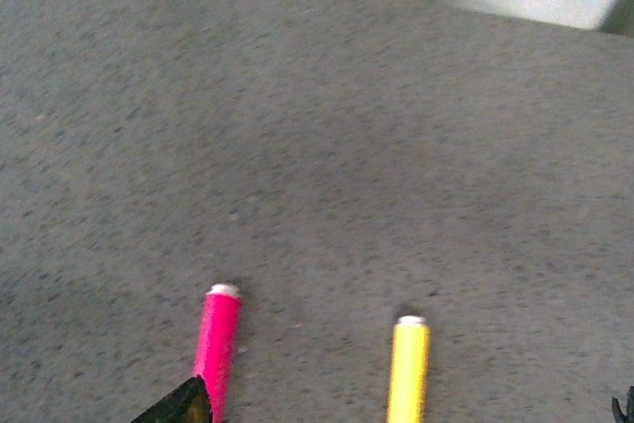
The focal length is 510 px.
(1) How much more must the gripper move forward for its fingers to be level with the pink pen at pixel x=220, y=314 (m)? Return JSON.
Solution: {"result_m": 0.137}
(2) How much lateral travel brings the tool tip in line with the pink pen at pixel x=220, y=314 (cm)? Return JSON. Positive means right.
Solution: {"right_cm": -8.3}
